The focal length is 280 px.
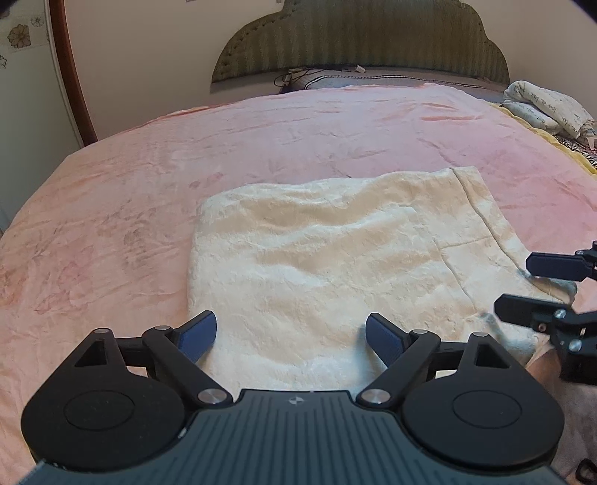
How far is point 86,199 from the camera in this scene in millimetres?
349

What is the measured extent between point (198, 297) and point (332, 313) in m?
0.088

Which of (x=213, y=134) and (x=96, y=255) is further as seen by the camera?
(x=213, y=134)

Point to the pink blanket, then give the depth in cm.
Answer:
(299, 142), 41.1 cm

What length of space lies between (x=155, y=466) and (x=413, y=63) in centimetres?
186.9

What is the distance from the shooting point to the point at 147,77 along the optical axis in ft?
3.582

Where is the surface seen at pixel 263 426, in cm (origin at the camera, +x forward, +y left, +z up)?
(5.2, 0.7, -3.8)

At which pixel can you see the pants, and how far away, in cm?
(336, 269), 18.7 cm

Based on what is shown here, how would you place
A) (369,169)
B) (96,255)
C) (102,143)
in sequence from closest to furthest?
(96,255) < (369,169) < (102,143)

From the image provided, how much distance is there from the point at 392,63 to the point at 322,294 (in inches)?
65.55

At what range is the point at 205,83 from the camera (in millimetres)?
1202

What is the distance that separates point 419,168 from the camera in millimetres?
337

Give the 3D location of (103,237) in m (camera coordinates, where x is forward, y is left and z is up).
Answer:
(0.278, 0.232, 0.017)

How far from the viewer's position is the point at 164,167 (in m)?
0.394

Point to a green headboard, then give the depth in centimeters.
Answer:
(358, 41), 116.5 centimeters

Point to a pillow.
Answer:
(373,80)

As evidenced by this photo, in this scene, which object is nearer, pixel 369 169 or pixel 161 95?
pixel 369 169

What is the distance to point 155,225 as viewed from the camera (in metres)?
0.286

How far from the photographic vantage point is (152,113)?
4.036 feet

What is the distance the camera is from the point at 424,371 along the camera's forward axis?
78mm

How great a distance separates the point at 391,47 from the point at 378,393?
174.2 cm
